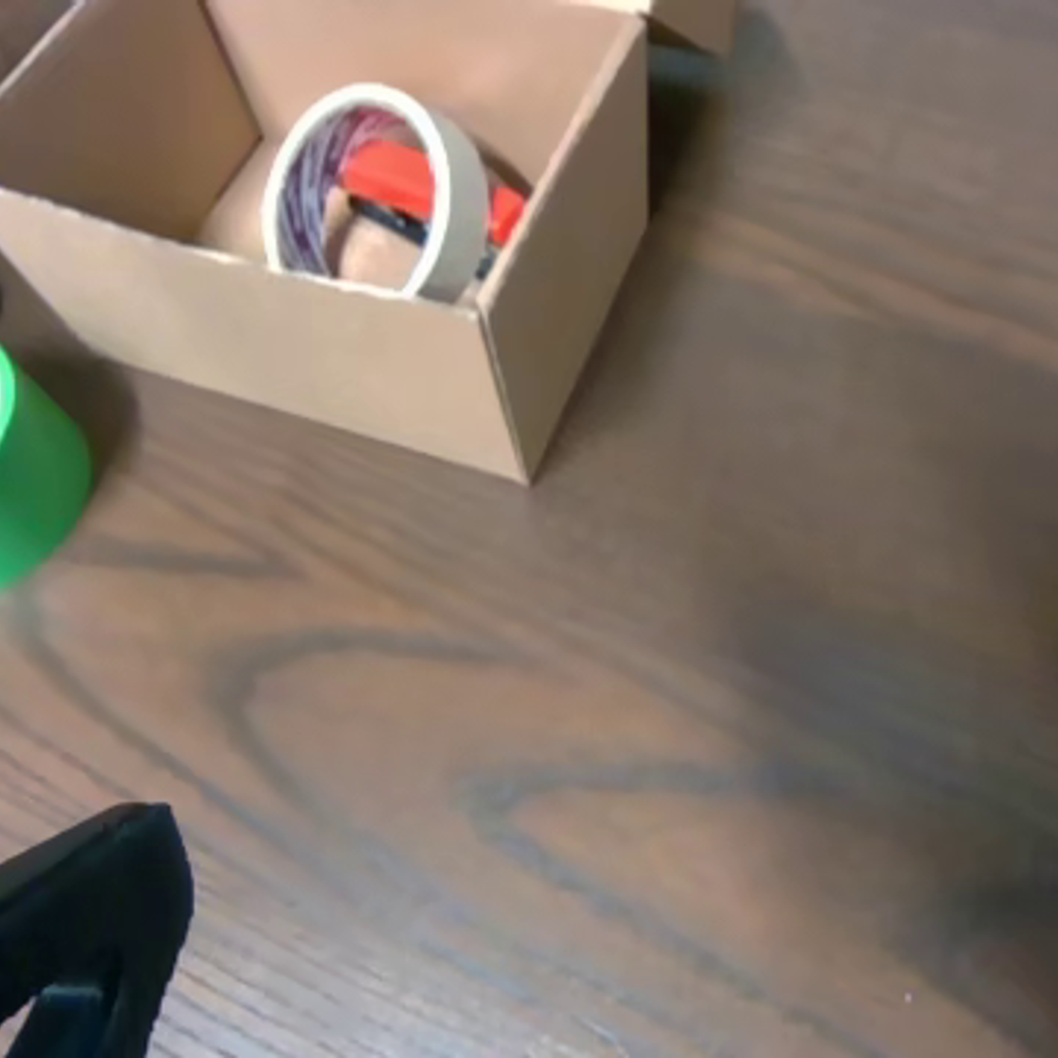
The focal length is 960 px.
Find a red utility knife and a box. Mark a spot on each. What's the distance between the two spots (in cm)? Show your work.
Red utility knife: at (389, 171), depth ≈ 37.9 cm
Box: at (101, 166), depth ≈ 35.3 cm
Difference in the image plane ≈ 10.2 cm
Depth difference = 37.9 - 35.3 = 2.6 cm
Total distance = √(difference in the image plane² + depth difference²) = √(10.2² + 2.6²) = 10.5 cm
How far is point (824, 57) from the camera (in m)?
0.45
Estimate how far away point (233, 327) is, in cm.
31.4
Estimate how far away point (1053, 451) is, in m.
0.35
